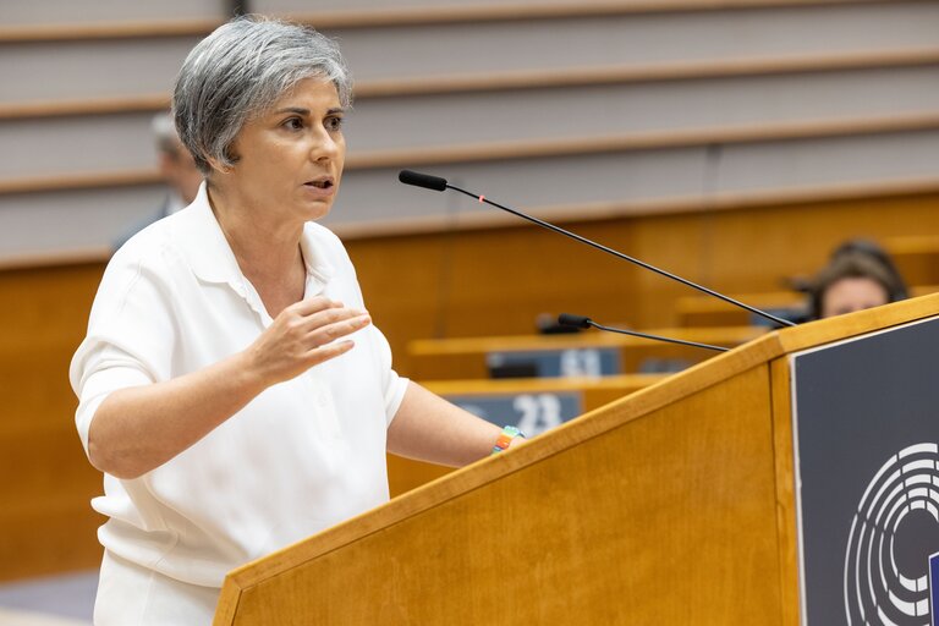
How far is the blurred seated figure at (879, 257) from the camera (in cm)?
953.6
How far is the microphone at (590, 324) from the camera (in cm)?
680.7
